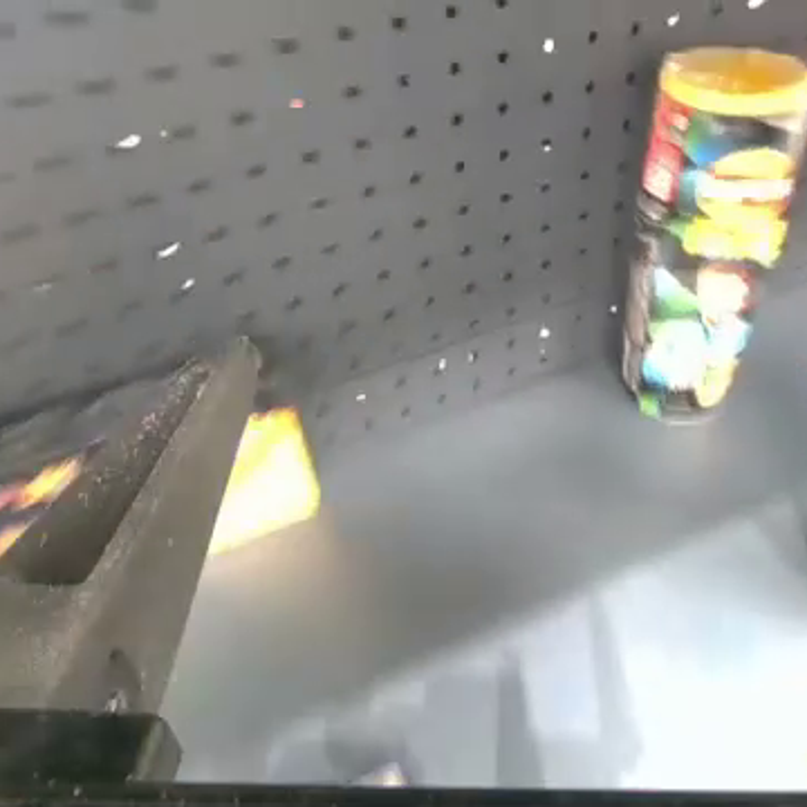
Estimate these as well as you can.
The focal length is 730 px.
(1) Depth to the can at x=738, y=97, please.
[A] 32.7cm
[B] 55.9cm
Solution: A
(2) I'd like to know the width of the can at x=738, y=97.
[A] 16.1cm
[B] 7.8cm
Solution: B
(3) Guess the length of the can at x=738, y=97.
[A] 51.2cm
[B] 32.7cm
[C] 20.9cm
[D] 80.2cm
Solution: C
